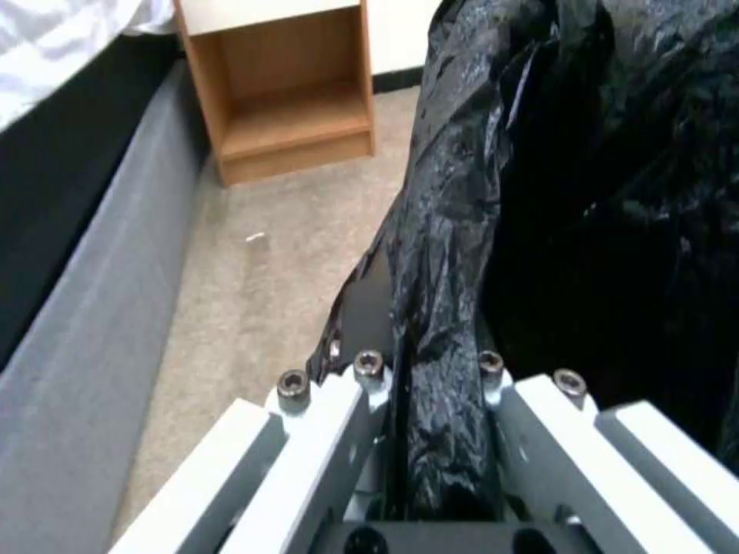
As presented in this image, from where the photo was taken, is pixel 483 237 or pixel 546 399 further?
pixel 483 237

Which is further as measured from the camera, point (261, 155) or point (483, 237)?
point (261, 155)

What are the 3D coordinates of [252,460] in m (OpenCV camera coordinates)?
(-0.023, 0.028, 0.076)

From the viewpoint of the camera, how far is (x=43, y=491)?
38.0 centimetres

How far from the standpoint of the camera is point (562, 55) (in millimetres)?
146

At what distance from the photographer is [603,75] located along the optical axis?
0.514 ft

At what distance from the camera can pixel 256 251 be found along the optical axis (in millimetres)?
804

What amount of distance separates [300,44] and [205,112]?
14.82 inches

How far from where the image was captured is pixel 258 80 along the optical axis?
1.153 meters

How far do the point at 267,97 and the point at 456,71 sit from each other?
1113mm

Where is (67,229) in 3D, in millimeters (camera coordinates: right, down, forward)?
(-411, -47, 515)

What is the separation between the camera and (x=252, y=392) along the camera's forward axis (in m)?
0.585

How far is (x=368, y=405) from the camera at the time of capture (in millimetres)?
94

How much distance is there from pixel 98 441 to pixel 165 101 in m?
0.621

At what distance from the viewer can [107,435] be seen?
1.577 ft

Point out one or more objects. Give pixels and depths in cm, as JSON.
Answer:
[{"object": "crinkled black bag", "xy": [462, 231], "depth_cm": 10.5}]

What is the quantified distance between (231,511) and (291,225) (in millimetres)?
801

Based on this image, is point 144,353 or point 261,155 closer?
point 144,353
